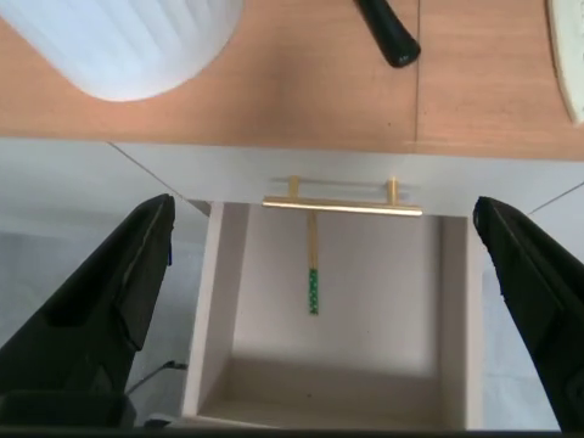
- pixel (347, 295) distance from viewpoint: 23.7 inches
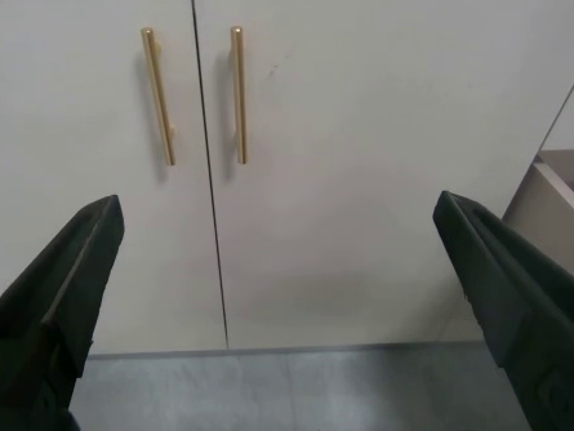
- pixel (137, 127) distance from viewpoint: 16.8 inches
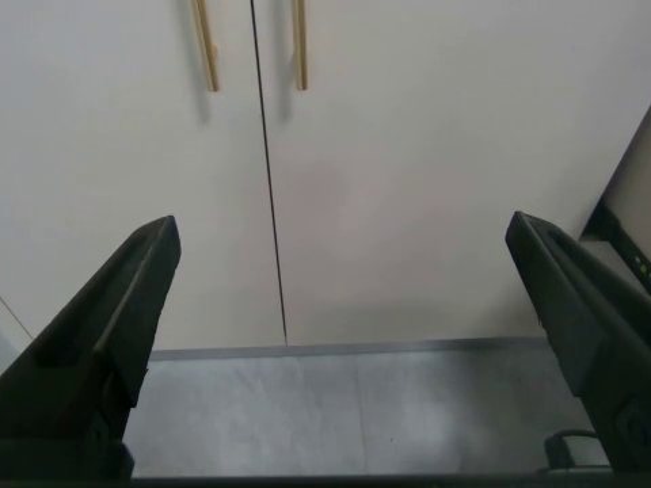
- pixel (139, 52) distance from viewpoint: 14.7 inches
